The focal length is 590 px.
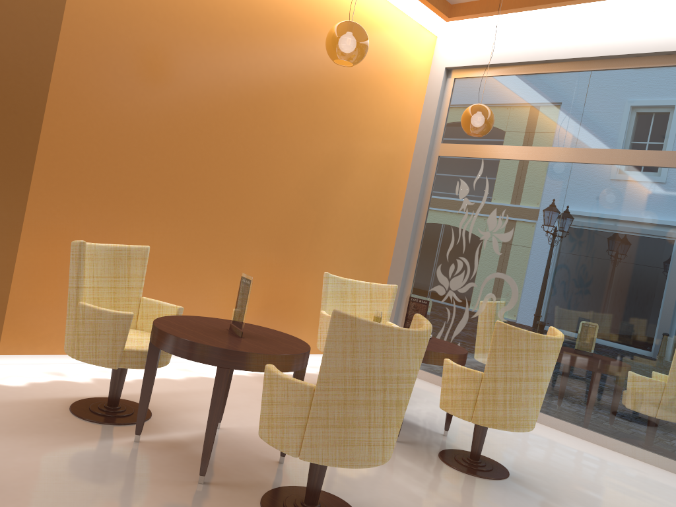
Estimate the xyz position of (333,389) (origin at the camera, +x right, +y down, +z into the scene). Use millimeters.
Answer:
(-21, 565, 2439)

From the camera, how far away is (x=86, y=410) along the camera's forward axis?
350cm

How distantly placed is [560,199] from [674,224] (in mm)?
1027

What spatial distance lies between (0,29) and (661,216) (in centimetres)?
521

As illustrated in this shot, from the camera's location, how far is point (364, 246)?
646 centimetres

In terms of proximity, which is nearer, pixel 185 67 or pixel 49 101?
pixel 49 101

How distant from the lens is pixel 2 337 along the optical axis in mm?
3932

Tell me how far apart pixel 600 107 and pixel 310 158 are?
2.78 metres

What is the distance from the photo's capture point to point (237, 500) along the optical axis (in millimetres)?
2770

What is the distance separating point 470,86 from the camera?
6520mm

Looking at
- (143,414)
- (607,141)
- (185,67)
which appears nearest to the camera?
(143,414)

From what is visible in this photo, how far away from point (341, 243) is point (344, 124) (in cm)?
123

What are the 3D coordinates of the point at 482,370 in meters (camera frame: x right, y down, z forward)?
(1.48, 1.20, 6.00)

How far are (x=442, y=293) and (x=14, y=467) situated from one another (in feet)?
15.2

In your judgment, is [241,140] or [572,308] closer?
[241,140]

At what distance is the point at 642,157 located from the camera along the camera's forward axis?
521 centimetres

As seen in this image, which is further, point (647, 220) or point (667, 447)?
point (647, 220)

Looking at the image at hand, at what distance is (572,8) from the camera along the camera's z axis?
18.0ft

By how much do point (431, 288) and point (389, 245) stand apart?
2.30ft

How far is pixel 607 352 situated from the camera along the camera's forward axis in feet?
17.1

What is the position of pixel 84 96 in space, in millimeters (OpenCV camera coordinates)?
(-1760, -1094, 4069)

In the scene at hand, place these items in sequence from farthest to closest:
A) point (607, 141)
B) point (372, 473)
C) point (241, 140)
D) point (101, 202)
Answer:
1. point (607, 141)
2. point (241, 140)
3. point (101, 202)
4. point (372, 473)

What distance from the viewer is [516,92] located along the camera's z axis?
6.13 metres
